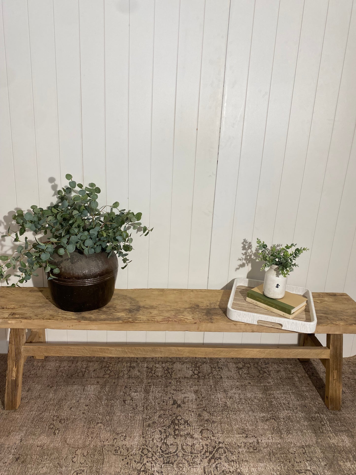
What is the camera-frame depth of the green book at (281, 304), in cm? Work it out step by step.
Edges: (247, 292), (303, 307)
Actual span across the view ≈ 30.6 cm
Apparent span = √((303 − 247)² + (307 − 292)²) = 58 px
Focal length ≈ 340 px
Depth = focal length × actual span / apparent span = 340 × 30.6 / 58 = 179.4 cm
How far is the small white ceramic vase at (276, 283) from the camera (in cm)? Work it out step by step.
Edges: (274, 265), (274, 298)
Actual span across the view ≈ 17.6 cm
Apparent span = 298 − 265 = 33 px
Depth = focal length × actual span / apparent span = 340 × 17.6 / 33 = 181.3 cm
